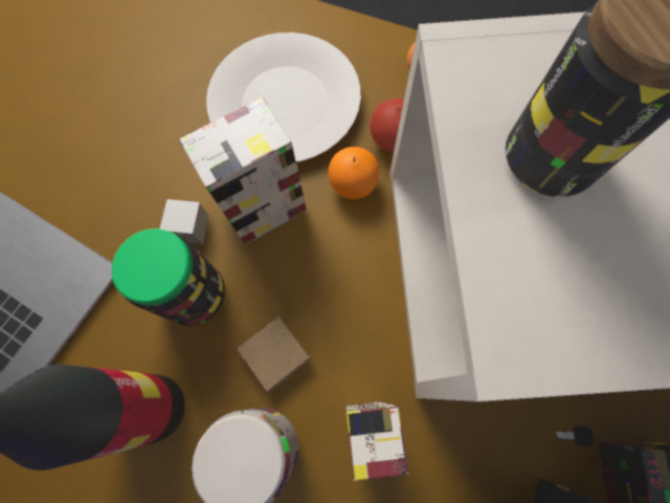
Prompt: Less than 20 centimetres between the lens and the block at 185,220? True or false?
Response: False

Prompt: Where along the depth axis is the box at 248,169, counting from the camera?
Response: Roughly 43 centimetres

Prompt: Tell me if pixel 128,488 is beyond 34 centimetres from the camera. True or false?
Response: True

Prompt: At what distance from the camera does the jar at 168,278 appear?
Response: Roughly 42 centimetres

